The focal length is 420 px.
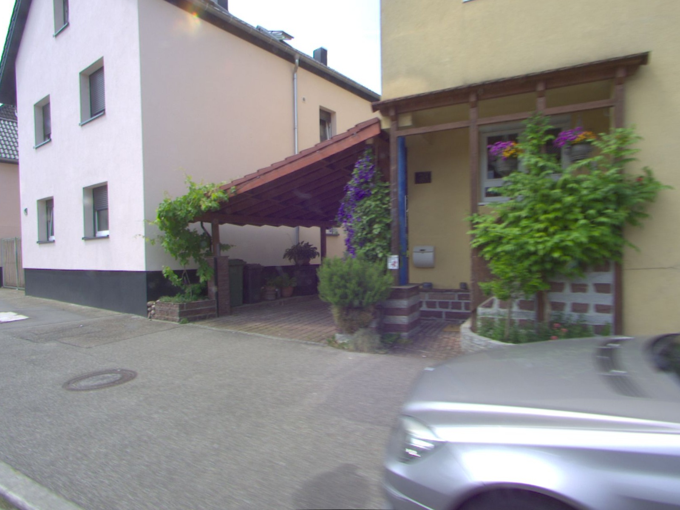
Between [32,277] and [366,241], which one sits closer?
[366,241]

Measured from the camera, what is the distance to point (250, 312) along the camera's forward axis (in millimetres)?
9542

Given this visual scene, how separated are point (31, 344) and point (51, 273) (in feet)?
22.9

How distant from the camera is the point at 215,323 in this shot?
26.6 ft

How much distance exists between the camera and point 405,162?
6712 millimetres

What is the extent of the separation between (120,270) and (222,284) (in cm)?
259

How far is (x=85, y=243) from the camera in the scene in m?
10.9

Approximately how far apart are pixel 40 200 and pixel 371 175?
1172 cm

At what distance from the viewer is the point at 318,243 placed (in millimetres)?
13232

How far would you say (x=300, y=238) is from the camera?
1261 centimetres

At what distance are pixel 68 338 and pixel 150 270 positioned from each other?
87.5 inches

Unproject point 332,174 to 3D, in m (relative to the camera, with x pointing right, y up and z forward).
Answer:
(-0.17, 1.59, 8.64)

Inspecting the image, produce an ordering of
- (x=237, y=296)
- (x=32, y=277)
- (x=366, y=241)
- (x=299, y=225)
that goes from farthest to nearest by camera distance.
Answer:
(x=32, y=277) > (x=299, y=225) > (x=237, y=296) > (x=366, y=241)

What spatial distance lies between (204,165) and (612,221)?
8462 mm

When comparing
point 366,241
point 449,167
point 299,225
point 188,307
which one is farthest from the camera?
point 299,225

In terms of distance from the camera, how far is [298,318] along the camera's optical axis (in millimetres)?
8710

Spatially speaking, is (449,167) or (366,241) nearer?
(366,241)

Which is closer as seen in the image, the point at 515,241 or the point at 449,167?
the point at 515,241

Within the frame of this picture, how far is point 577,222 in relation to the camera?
5.08m

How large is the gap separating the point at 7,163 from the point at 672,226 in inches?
890

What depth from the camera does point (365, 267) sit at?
617 centimetres

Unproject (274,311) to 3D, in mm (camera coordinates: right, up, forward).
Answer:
(-1503, -1250, 9531)

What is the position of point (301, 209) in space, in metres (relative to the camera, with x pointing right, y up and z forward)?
(-0.96, 1.07, 10.24)
